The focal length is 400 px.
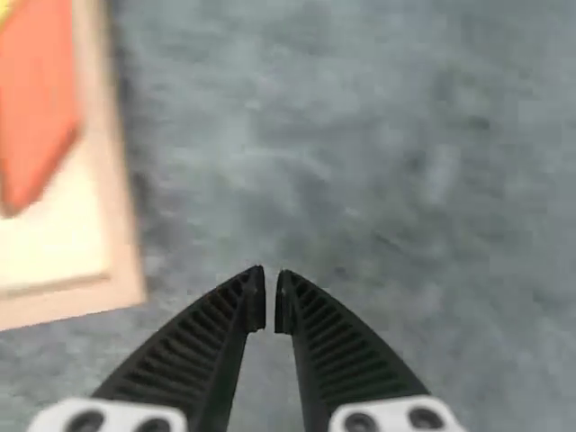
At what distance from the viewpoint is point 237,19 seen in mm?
137

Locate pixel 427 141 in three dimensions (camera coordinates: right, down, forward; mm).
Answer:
(46, -26, 144)

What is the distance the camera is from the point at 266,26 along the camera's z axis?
13.7 centimetres

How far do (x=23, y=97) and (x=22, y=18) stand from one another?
0.024 meters

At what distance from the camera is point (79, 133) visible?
135mm

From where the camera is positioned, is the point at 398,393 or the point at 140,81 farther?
the point at 140,81

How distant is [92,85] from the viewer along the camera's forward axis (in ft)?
0.422

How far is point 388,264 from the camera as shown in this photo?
0.148 meters

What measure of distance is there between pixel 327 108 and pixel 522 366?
12.1 centimetres

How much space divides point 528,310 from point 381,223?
2.56 inches

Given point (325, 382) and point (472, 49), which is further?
point (472, 49)

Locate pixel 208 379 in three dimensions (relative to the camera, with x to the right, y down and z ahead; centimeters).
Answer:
(-1.9, 3.4, 8.5)

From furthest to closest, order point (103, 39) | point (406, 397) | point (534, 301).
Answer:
point (534, 301) → point (103, 39) → point (406, 397)

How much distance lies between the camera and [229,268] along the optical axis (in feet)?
0.477

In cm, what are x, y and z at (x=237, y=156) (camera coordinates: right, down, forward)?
(-2.1, -2.1, 14.2)

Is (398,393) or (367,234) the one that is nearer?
(398,393)

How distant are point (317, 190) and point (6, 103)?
0.337 feet

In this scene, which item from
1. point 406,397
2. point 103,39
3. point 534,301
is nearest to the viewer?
point 406,397

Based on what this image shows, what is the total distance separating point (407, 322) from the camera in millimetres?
150

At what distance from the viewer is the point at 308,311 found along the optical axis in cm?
11.1

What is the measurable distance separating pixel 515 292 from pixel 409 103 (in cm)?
8.0

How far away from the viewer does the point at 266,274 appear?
0.479ft

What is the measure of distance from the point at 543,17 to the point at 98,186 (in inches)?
6.39
